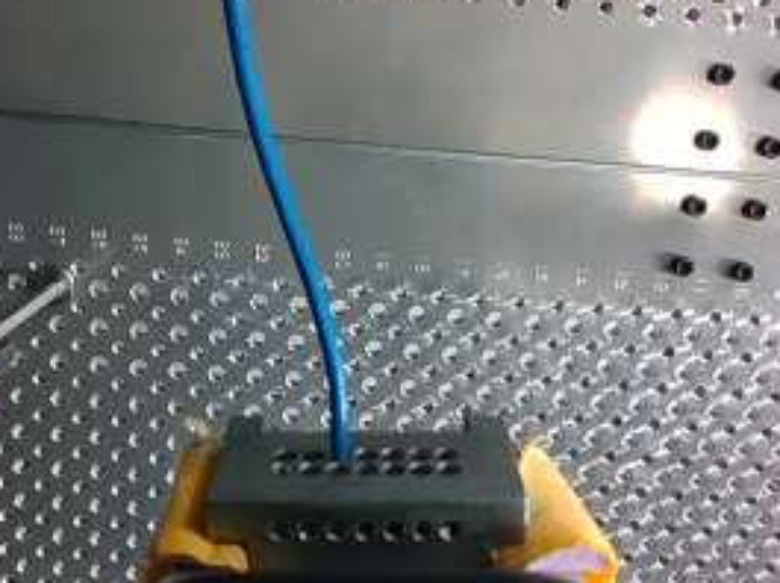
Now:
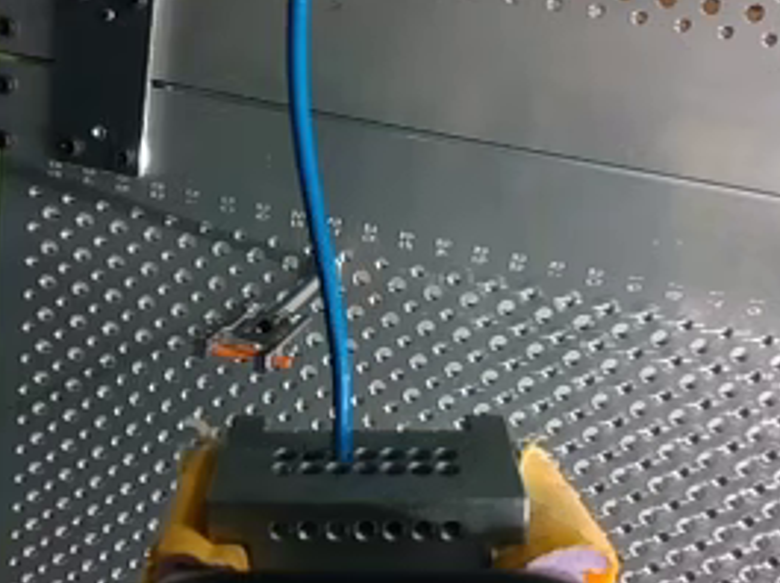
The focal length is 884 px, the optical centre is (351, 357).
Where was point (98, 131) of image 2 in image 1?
out of view
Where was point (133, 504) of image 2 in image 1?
out of view
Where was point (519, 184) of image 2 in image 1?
[249, 170]
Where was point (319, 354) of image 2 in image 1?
[67, 377]
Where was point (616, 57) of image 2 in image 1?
[325, 27]
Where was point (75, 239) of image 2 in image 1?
out of view
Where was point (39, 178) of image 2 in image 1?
out of view
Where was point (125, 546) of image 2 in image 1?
out of view
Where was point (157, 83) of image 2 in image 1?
out of view
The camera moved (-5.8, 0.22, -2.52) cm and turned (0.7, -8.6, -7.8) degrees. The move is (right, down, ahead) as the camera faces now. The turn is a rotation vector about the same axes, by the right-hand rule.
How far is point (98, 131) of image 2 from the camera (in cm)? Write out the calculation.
Same point in image 1: out of view, so can't triangulate
Depth by eye: about 47.8 cm
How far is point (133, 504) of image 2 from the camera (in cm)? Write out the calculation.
Same point in image 1: out of view, so can't triangulate
Depth by eye: about 54.8 cm
